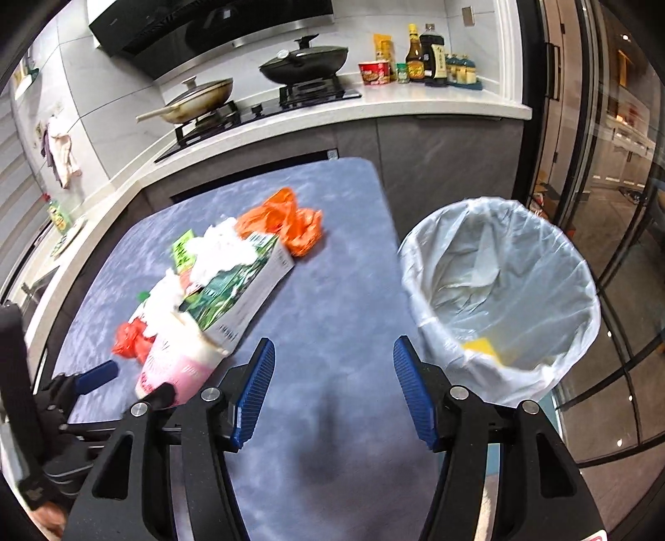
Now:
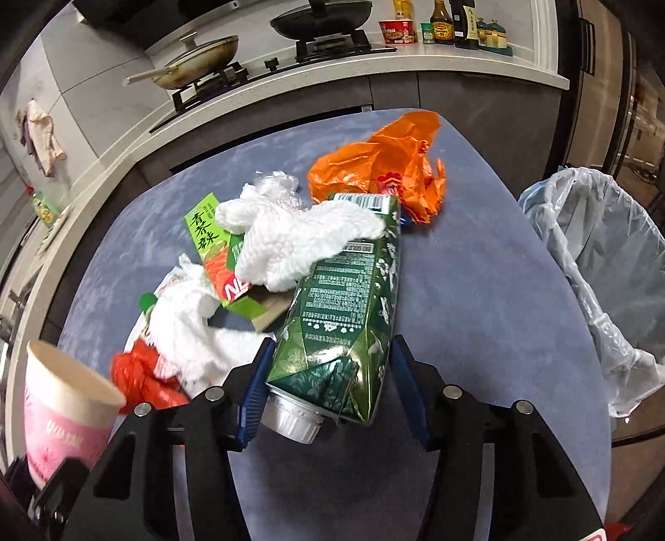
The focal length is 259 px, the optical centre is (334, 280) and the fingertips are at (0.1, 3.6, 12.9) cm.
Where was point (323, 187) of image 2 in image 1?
[243, 233]
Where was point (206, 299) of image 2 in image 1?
[177, 295]
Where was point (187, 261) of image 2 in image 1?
[171, 273]
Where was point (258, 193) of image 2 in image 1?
[216, 233]
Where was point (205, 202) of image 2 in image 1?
[186, 235]
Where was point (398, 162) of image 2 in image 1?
[282, 217]
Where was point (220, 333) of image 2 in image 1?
[182, 314]
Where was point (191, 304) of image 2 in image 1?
[168, 298]
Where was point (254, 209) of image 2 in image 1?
[207, 245]
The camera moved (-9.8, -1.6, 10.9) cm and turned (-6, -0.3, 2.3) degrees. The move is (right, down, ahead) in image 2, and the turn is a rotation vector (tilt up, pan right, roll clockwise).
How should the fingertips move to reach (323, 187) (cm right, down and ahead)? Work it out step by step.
Match in image 1: (243, 233)
Lens distortion: too large to triangulate
Depth by eye ≈ 16.4 cm
Right of the camera ≈ -0.7 cm
Down from the camera ≈ -6.2 cm
Offset = (right, down, depth) - fingertips = (-0.7, -6.2, 16.4) - (0.1, 3.6, 12.9) = (-0.8, -9.8, 3.5) cm
If I closed now, would that point be between the fingertips? no
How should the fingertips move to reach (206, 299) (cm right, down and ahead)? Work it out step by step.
Match in image 1: (177, 295)
Lens distortion: too large to triangulate
Depth by eye ≈ 15.4 cm
Right of the camera ≈ -8.3 cm
Down from the camera ≈ 1.2 cm
Offset = (right, down, depth) - fingertips = (-8.3, 1.2, 15.4) - (0.1, 3.6, 12.9) = (-8.4, -2.4, 2.5) cm
If I closed now, would that point be between the fingertips? no
